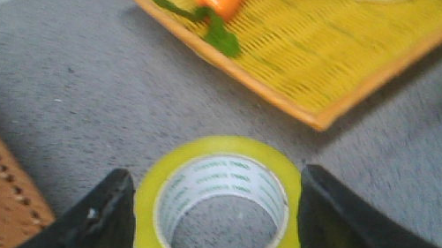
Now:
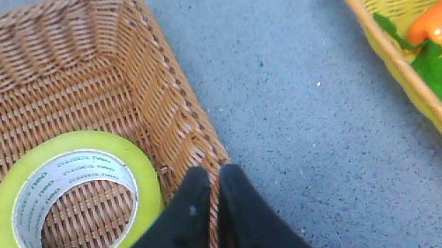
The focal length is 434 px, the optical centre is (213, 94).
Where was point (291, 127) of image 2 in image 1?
[99, 112]
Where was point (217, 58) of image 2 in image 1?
[26, 77]
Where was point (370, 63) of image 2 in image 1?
[173, 44]
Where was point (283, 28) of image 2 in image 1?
[92, 38]
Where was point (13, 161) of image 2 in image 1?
out of view
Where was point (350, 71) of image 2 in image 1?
[155, 54]
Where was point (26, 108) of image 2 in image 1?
out of view
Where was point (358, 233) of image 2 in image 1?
hidden
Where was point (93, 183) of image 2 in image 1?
out of view
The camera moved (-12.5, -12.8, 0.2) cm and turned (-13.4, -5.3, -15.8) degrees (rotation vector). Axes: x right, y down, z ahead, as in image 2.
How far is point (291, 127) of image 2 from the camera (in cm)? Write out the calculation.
Same point in image 1: (99, 112)
Lens distortion: small
Corrected for the turn = (99, 112) rotated by (13.4, 5.3, 15.8) degrees = (152, -15)
Parallax in y = -15 - 127 = -142 px
Pixels from centre = -15 - 94 = -109 px
Depth = (focal length × move down - pixels from centre × move ahead) / parallax = (434 × (-12.8) - (-109) × 0.2) / (-142) = (-5555.2 - (-21.8)) / (-142) = -5533.4 / (-142) = 39.0 cm
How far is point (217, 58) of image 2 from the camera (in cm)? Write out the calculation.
Same point in image 1: (26, 77)
Lens distortion: small
Corrected for the turn = (26, 77) rotated by (13.4, 5.3, 15.8) degrees = (89, -71)
Parallax in y = -71 - 58 = -129 px
Pixels from centre = -71 - 94 = -165 px
Depth = (focal length × move down - pixels from centre × move ahead) / parallax = (434 × (-12.8) - (-165) × 0.2) / (-129) = (-5555.2 - (-33)) / (-129) = -5522.2 / (-129) = 42.8 cm
